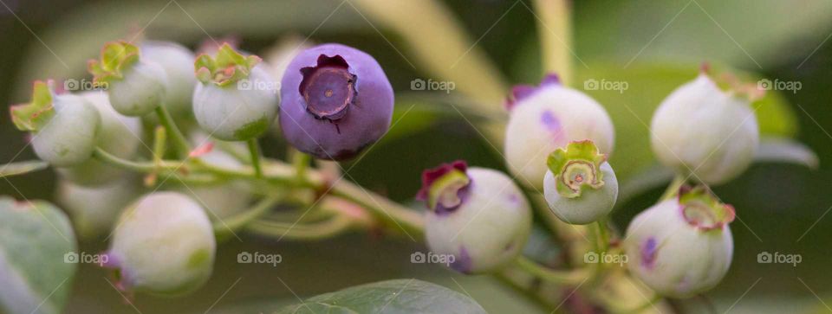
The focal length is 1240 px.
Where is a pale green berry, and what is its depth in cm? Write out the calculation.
Position in the image: (551, 127)
Edge pixels: (505, 150), (598, 103)
Size in the image = sqrt((598 - 505)^2 + (150 - 103)^2) = 104 px
True size ≈ 1.3 cm
Distance from the camera = focal length * true size / size in the image = 1240 * 1.3 / 104 = 15.5 cm
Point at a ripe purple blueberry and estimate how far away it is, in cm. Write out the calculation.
Position in the image: (334, 101)
Edge pixels: (308, 153), (360, 50)
Size in the image = sqrt((360 - 308)^2 + (153 - 50)^2) = 115 px
True size ≈ 1.3 cm
Distance from the camera = focal length * true size / size in the image = 1240 * 1.3 / 115 = 14.0 cm
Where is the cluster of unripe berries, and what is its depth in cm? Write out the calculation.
Position in the image: (349, 124)
Edge pixels: (16, 124), (734, 176)
Size in the image = sqrt((734 - 16)^2 + (176 - 124)^2) = 720 px
True size ≈ 8.4 cm
Distance from the camera = focal length * true size / size in the image = 1240 * 8.4 / 720 = 14.5 cm
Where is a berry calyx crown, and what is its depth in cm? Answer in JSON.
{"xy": [224, 66], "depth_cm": 14.1}
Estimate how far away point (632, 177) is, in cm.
19.3
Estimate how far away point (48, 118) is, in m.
0.141
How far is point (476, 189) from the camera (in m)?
0.145
